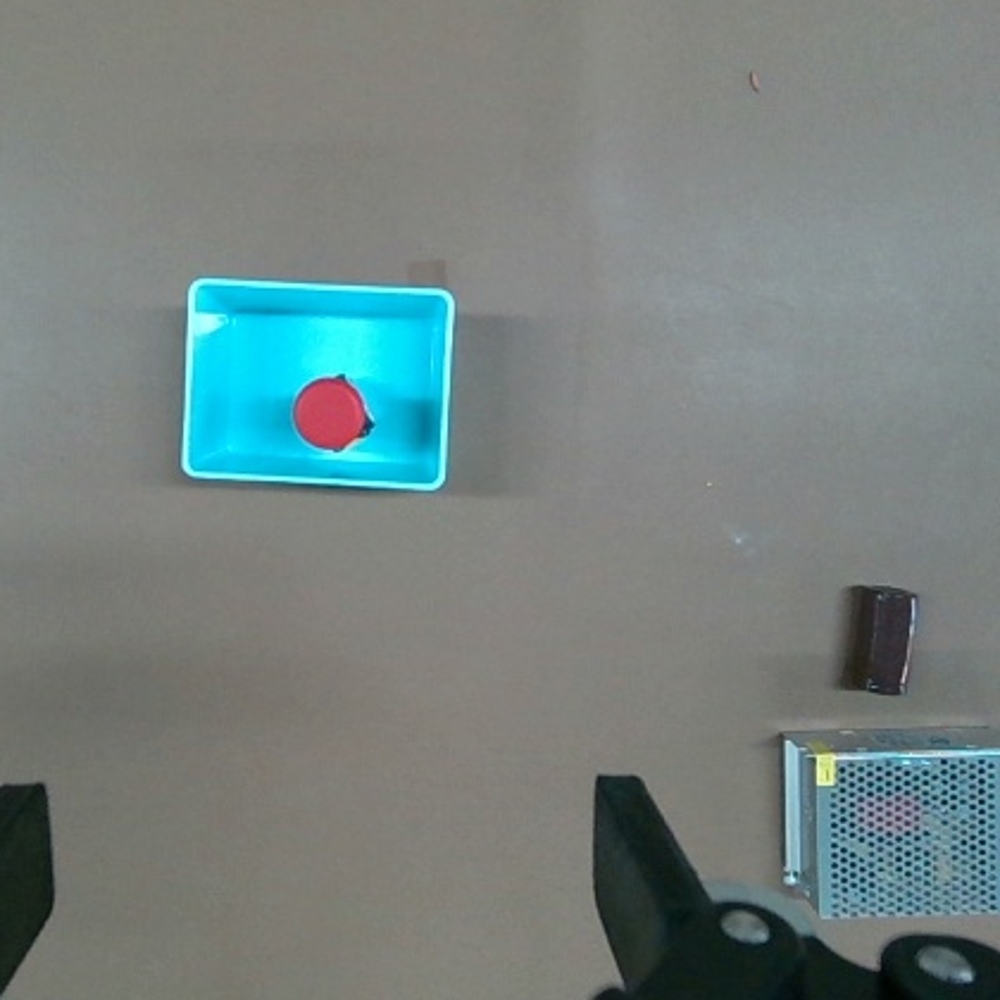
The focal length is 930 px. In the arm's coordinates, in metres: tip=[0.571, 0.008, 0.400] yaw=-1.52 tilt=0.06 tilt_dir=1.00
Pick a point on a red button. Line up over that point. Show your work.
Red button: pixel (334, 420)
Going straight down, the gripper lands at: (405, 519)
Offset right in the image ≈ -0.034 m
Offset up in the image ≈ 0.064 m
Image right, in the arm's axes = (cos(yaw), sin(yaw)) = (cos(-1.52), sin(-1.52)) = (0.051, -0.999)
Image up, in the arm's axes = (-sin(yaw), cos(yaw)) = (0.999, 0.051)
Move = offset right × image right + offset up × image up = -0.034 × (0.051, -0.999) + 0.064 × (0.999, 0.051) = (0.062, 0.037) m
Goal = tip + move = (0.571, 0.008) + (0.062, 0.037) = (0.633, 0.045) m
Distance to move = √(0.062² + 0.037²) = 0.072 m
Lined up to begin with (within 0.02 m)? 0.072 ≥ 0.02, so no
